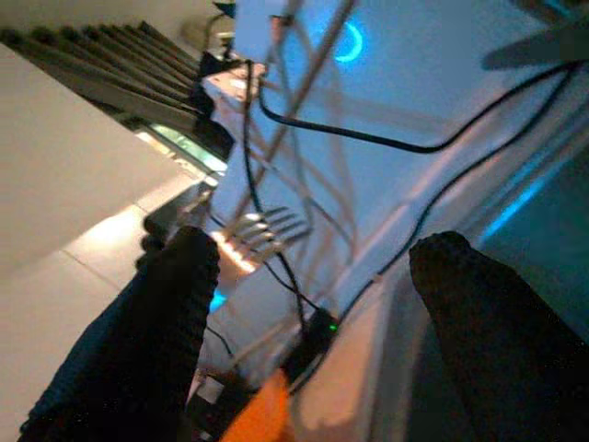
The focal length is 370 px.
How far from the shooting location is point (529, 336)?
0.064 m

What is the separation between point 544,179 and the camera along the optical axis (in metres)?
0.253

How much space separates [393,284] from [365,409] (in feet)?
0.439

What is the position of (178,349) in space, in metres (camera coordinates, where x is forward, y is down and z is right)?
(0.068, 0.025, -0.021)

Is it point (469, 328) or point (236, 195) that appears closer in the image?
point (469, 328)

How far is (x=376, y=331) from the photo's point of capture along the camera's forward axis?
355 mm

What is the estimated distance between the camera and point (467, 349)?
0.074 meters

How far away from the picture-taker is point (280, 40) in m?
0.335

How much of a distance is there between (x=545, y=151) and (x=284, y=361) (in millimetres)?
399

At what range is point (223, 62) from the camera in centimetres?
43.1

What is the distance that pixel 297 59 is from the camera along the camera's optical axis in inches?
13.83

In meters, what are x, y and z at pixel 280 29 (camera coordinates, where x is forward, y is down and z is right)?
(0.327, -0.166, -0.008)

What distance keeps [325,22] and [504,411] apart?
336mm

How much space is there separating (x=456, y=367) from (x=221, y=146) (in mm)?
463

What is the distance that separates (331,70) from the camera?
362 millimetres

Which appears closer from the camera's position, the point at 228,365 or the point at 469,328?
the point at 469,328

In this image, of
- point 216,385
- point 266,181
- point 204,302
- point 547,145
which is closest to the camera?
point 204,302

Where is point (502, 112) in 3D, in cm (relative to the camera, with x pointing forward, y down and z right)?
(30.3, -8.6, 17.8)

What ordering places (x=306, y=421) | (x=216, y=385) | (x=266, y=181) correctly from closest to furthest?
(x=306, y=421), (x=266, y=181), (x=216, y=385)

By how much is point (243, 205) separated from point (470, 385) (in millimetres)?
408

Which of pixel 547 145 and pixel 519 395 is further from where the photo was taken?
pixel 547 145

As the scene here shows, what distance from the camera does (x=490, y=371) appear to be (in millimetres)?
67

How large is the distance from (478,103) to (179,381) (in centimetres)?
33.4
